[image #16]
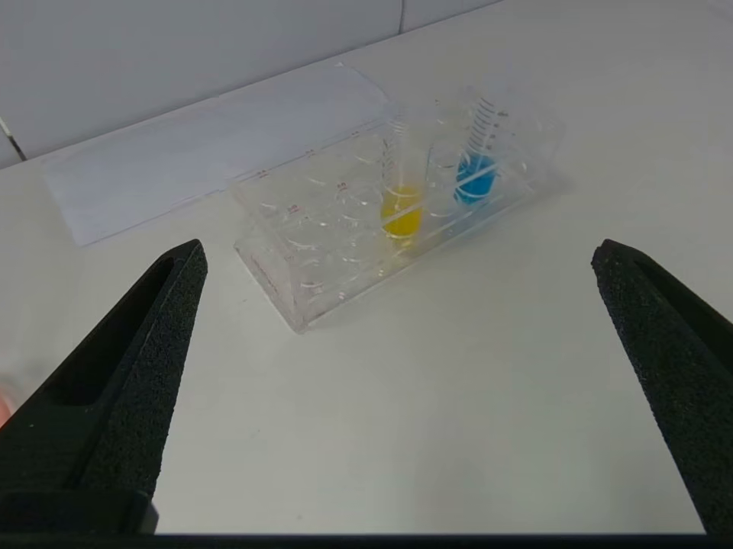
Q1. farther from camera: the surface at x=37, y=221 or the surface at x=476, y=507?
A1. surface at x=37, y=221

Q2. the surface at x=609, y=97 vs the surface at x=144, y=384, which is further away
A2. surface at x=609, y=97

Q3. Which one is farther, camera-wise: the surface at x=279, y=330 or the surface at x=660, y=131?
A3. surface at x=660, y=131

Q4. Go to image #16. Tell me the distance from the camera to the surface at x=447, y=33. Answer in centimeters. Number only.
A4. 56.2

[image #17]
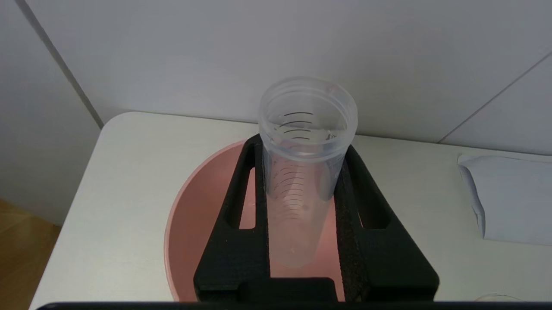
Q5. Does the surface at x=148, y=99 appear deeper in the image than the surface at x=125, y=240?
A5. yes

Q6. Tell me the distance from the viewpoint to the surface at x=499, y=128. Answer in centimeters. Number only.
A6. 31.7

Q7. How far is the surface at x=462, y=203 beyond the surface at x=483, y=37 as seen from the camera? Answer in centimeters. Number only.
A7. 8.8

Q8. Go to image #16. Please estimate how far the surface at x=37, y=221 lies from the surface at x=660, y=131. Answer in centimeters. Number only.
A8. 56.9

